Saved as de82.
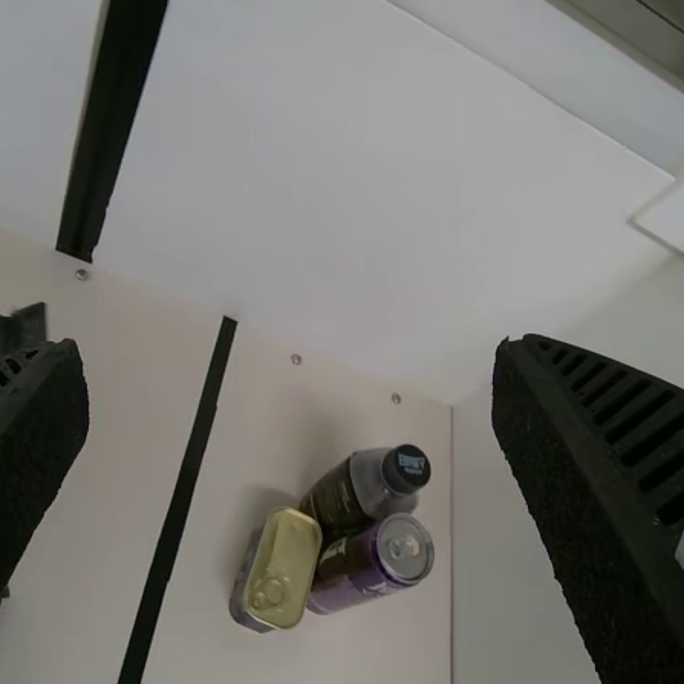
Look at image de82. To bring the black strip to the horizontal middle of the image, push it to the right.
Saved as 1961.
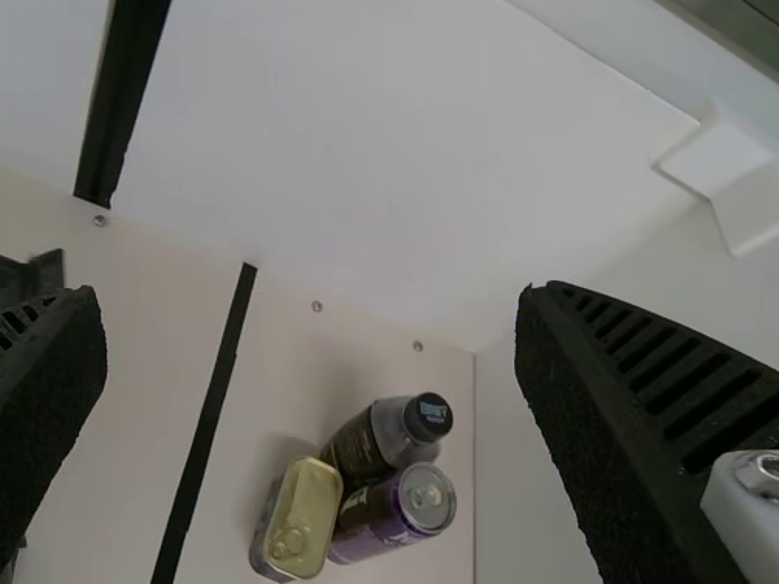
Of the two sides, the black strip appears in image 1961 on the left.
